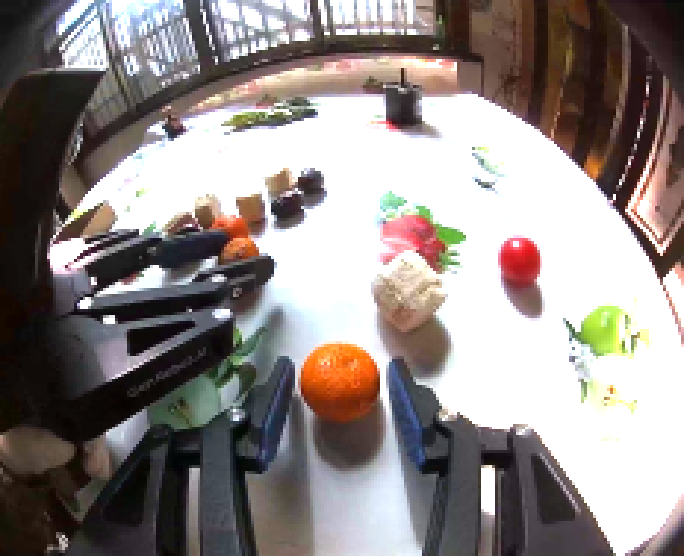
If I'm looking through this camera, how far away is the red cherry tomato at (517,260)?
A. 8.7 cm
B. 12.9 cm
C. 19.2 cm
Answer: B.
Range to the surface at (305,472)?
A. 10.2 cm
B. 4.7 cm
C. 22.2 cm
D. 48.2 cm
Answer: A.
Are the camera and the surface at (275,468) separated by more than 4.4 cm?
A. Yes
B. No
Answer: A.
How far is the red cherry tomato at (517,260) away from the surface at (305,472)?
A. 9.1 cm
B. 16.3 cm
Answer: B.
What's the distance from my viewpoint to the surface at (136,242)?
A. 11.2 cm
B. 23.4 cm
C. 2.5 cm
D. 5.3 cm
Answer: A.
